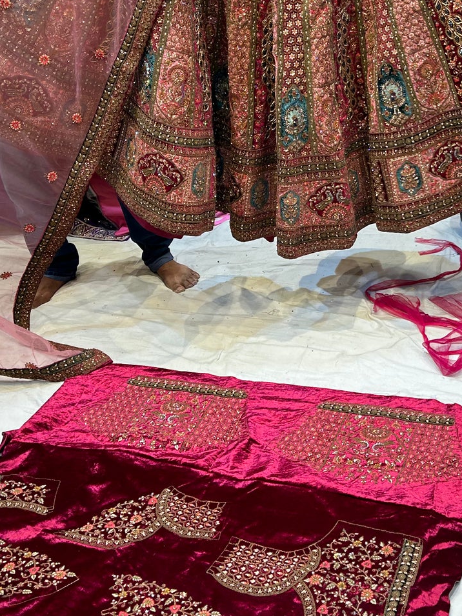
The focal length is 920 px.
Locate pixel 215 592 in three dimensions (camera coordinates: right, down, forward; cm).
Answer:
(-2, 48, 163)

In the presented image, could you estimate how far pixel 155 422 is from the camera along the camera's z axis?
2.09 metres

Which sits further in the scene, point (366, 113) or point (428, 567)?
point (366, 113)

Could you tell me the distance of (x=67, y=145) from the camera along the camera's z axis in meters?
2.17

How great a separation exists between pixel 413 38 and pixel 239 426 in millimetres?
999

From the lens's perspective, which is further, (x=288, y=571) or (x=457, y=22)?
(x=457, y=22)

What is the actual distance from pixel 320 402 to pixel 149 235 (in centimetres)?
89

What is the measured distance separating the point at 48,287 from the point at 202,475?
105 cm

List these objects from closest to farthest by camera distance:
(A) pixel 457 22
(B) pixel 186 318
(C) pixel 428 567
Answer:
(C) pixel 428 567 → (A) pixel 457 22 → (B) pixel 186 318

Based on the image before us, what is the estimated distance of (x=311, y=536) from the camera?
5.64ft

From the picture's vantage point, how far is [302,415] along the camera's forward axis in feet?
6.78

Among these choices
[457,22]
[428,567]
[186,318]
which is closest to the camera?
[428,567]

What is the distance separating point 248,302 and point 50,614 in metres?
1.16

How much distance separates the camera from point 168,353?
2.40 metres

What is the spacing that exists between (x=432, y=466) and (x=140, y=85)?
3.61ft

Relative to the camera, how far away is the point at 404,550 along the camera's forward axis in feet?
5.45

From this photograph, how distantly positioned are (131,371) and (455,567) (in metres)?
0.98

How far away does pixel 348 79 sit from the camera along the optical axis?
221 centimetres

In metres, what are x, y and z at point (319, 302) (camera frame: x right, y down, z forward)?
(0.25, -0.02, 2.56)

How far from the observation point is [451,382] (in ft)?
7.01

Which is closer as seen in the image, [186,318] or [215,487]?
[215,487]

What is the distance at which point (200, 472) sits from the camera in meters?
1.91

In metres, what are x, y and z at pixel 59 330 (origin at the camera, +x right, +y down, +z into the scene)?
(-0.47, 0.06, 2.54)
